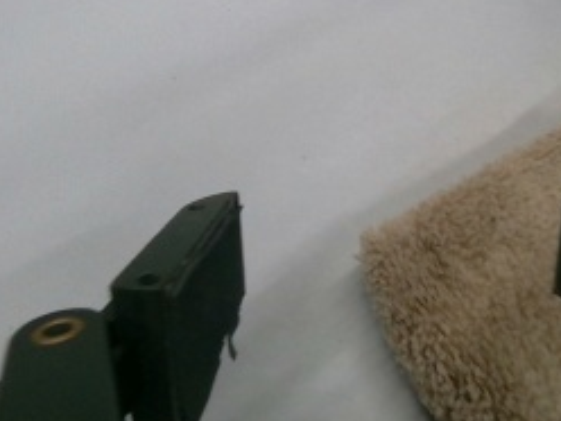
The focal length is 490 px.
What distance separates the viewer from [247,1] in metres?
0.19

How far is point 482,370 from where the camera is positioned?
121 millimetres

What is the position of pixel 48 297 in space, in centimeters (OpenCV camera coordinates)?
(-5.8, 2.2, 13.3)

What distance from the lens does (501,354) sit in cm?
12.3

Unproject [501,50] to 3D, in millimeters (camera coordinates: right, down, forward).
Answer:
(89, -65, 186)

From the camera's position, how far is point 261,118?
16.3 centimetres

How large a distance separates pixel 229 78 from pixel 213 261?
0.10m

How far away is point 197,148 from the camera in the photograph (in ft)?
0.51

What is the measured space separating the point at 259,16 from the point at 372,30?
0.04 m

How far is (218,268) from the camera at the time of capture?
0.08 metres

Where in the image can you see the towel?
(557,308)

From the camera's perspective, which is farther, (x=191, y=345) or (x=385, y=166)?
(x=385, y=166)

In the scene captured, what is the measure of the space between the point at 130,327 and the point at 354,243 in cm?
8.6

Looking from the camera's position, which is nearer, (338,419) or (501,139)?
(338,419)

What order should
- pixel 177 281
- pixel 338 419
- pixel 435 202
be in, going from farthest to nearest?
pixel 435 202, pixel 338 419, pixel 177 281

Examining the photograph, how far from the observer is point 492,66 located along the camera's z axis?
0.18m

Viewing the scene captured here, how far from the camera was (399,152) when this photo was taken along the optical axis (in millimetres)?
159

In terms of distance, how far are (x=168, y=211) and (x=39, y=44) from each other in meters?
0.08
